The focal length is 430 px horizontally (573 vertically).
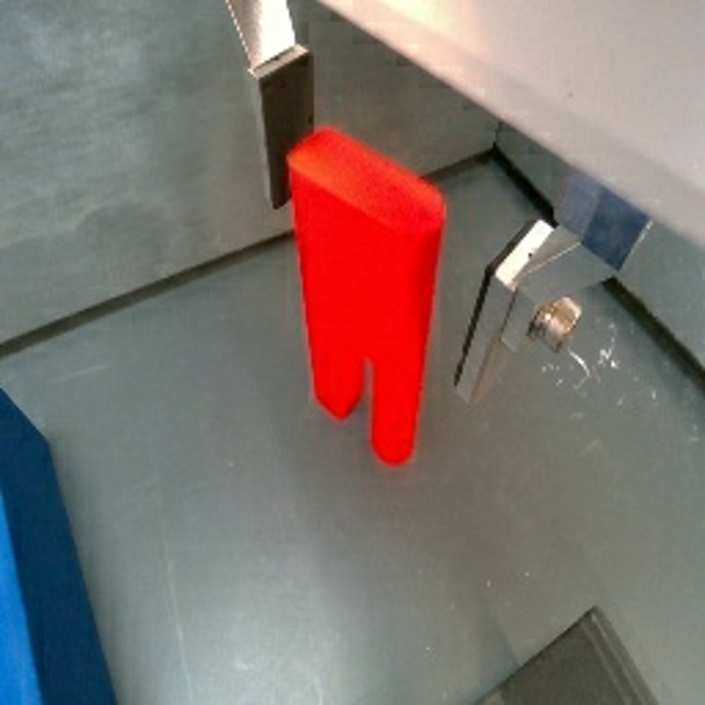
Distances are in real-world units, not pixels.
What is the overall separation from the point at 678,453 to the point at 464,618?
0.387 feet

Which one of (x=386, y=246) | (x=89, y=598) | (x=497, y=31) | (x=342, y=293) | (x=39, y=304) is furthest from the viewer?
(x=39, y=304)

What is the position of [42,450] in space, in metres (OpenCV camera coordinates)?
(-0.138, 0.033, 0.196)

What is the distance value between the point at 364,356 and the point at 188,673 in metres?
0.110

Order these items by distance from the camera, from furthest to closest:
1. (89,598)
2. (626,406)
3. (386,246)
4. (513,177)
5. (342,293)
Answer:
1. (513,177)
2. (626,406)
3. (89,598)
4. (342,293)
5. (386,246)

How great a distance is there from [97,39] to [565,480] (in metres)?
0.285

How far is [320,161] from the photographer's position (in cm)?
13.5

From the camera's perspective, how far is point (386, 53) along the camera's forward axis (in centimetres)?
26.5

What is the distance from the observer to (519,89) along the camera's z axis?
2.67 inches

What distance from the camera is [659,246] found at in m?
0.222

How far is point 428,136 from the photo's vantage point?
0.282 m

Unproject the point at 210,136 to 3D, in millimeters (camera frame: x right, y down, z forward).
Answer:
(-76, -94, 246)

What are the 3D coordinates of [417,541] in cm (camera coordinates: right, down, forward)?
(3.0, 5.8, 17.9)

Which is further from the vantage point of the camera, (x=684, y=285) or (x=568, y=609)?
(x=684, y=285)

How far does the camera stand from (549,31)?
2.47 inches

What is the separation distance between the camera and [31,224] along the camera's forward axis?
0.227 m

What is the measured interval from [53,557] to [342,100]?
0.229 m

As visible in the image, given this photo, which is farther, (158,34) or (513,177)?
(513,177)

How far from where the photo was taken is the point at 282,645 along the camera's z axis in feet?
0.532

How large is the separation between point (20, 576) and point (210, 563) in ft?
0.216

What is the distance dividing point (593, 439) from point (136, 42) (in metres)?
0.278

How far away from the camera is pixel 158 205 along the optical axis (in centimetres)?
24.3

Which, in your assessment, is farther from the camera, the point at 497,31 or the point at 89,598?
the point at 89,598
